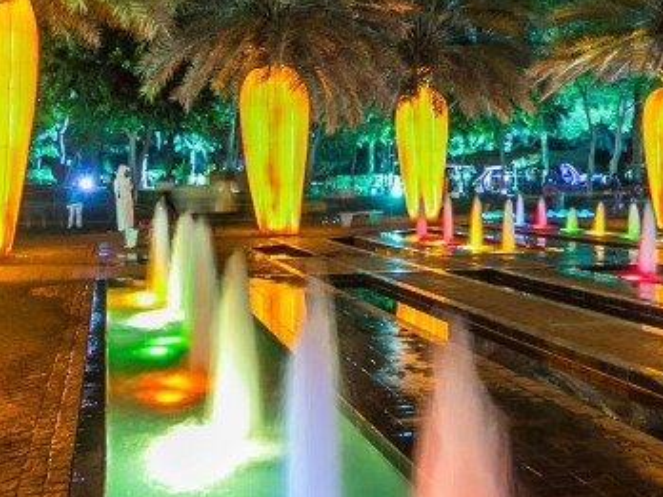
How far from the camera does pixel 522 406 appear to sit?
291 inches

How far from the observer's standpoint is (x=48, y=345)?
9.94 metres

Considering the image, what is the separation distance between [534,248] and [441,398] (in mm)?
14009

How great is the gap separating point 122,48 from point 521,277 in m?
22.2

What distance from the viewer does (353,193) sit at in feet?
148

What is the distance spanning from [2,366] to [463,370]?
12.5 ft

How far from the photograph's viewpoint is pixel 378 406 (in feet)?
24.0

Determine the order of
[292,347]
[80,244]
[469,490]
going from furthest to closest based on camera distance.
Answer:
1. [80,244]
2. [292,347]
3. [469,490]

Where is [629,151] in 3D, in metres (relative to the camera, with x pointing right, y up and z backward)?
(16.14, 5.22, -55.91)

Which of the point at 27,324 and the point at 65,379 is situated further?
the point at 27,324

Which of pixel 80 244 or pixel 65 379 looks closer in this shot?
pixel 65 379

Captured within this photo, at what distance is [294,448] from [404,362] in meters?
2.78

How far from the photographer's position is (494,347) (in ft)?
32.4

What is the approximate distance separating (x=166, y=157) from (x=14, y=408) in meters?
54.3

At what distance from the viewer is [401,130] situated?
3058 cm

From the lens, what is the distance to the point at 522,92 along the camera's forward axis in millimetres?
29413

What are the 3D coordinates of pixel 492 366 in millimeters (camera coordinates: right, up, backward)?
(1394, -1021, -8937)

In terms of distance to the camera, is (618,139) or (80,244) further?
(618,139)

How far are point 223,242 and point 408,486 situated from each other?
65.7ft

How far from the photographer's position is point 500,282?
14915mm

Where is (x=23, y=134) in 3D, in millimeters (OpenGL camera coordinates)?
(-4958, 1839, -17493)

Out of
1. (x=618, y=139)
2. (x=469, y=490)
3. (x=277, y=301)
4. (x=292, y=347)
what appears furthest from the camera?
(x=618, y=139)

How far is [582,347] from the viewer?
29.4 ft
